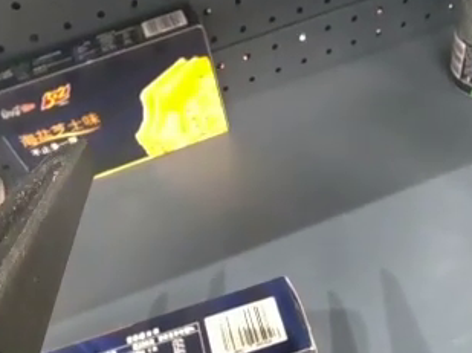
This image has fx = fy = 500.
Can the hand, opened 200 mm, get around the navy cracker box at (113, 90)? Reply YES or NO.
YES
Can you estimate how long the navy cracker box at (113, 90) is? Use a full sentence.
The actual length of the navy cracker box at (113, 90) is close to 158 mm.
